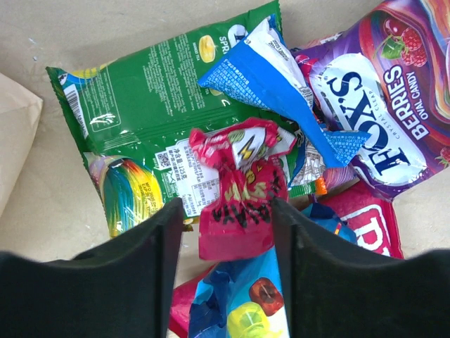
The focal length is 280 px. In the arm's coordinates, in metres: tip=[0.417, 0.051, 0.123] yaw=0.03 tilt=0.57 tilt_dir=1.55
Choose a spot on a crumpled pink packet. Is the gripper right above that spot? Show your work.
Crumpled pink packet: at (239, 198)
Going straight down, the gripper lands at: (227, 202)
Gap right in the picture ~ 0.006 m
Gap up in the picture ~ 0.002 m
Picture right, in the arm's axes = (cos(yaw), sin(yaw)) = (cos(0.03), sin(0.03)) = (1.000, 0.030)
Picture up, in the arm's axes = (-sin(yaw), cos(yaw)) = (-0.030, 1.000)
Move = gap right * picture right + gap up * picture up = 0.006 * (1.000, 0.030) + 0.002 * (-0.030, 1.000) = (0.006, 0.002) m
Goal = tip + move = (0.417, 0.051) + (0.006, 0.002) = (0.423, 0.053) m
Length of the move = sqrt(0.006**2 + 0.002**2) = 0.006 m
Lined up (within 0.02 m)? 0.006 < 0.02, so yes
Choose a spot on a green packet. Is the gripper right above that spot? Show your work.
Green packet: at (141, 92)
Going straight down, the gripper lands at: (227, 202)
Gap right in the picture ~ -0.055 m
Gap up in the picture ~ 0.056 m
Picture right, in the arm's axes = (cos(yaw), sin(yaw)) = (cos(0.03), sin(0.03)) = (1.000, 0.030)
Picture up, in the arm's axes = (-sin(yaw), cos(yaw)) = (-0.030, 1.000)
Move = gap right * picture right + gap up * picture up = -0.055 * (1.000, 0.030) + 0.056 * (-0.030, 1.000) = (-0.057, 0.054) m
Goal = tip + move = (0.417, 0.051) + (-0.057, 0.054) = (0.360, 0.105) m
Length of the move = sqrt((-0.057)**2 + 0.054**2) = 0.079 m
Lined up (within 0.02 m)? 0.079 >= 0.02, so no
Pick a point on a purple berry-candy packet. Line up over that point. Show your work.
Purple berry-candy packet: at (394, 105)
Going straight down, the gripper lands at: (227, 202)
Gap right in the picture ~ 0.109 m
Gap up in the picture ~ 0.047 m
Picture right, in the arm's axes = (cos(yaw), sin(yaw)) = (cos(0.03), sin(0.03)) = (1.000, 0.030)
Picture up, in the arm's axes = (-sin(yaw), cos(yaw)) = (-0.030, 1.000)
Move = gap right * picture right + gap up * picture up = 0.109 * (1.000, 0.030) + 0.047 * (-0.030, 1.000) = (0.108, 0.050) m
Goal = tip + move = (0.417, 0.051) + (0.108, 0.050) = (0.525, 0.101) m
Length of the move = sqrt(0.108**2 + 0.050**2) = 0.119 m
Lined up to begin with (within 0.02 m)? 0.119 >= 0.02, so no
